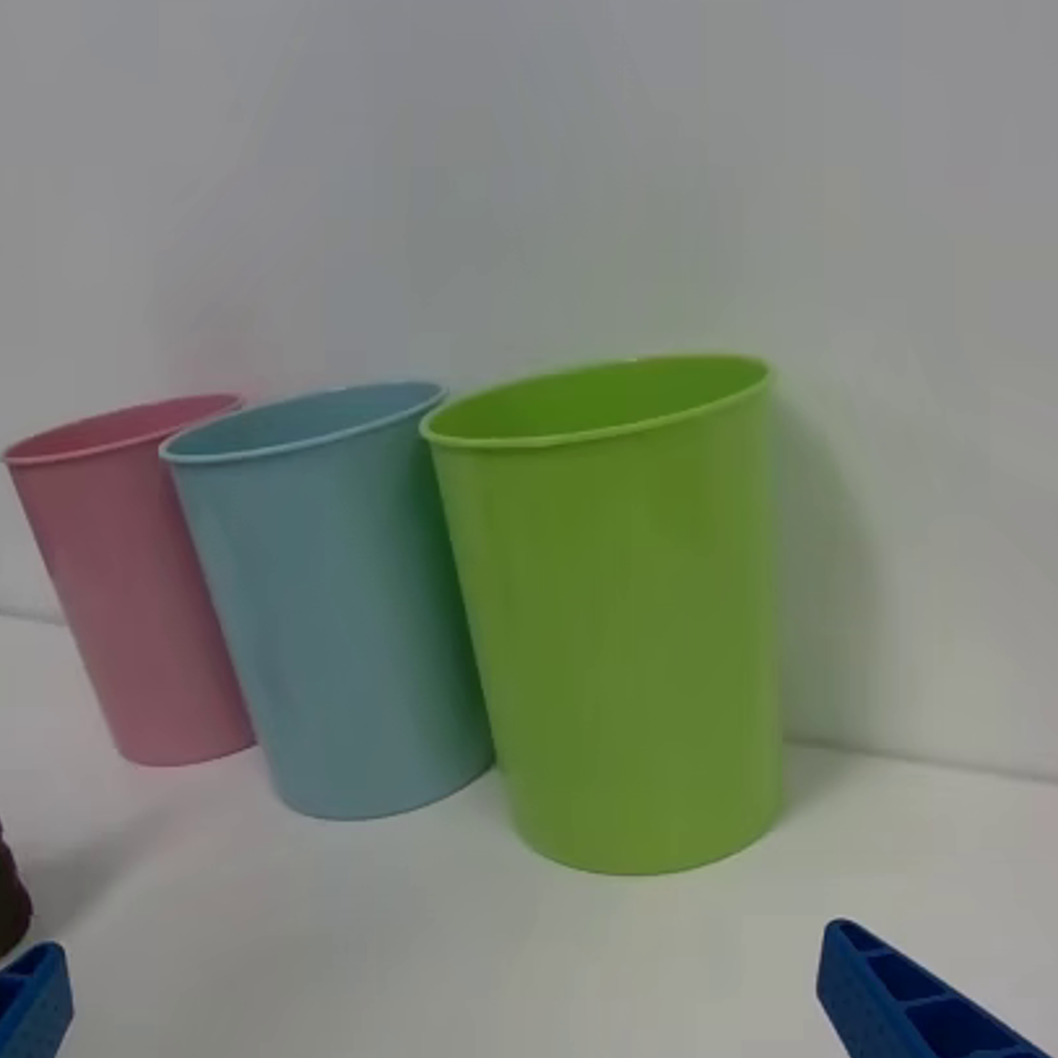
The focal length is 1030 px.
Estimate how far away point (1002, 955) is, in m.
0.409
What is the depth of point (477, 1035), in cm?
42.9
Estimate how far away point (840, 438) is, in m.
0.499
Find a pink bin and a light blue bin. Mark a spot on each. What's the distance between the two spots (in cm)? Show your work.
Pink bin: at (133, 578), depth ~ 64.1 cm
Light blue bin: at (347, 593), depth ~ 53.1 cm
Gap in the image plane ~ 14.5 cm
Depth gap = 64.1 - 53.1 = 11.0 cm
Total distance = sqrt(gap in the image plane**2 + depth gap**2) = sqrt(14.5**2 + 11.0**2) = 18.2 cm
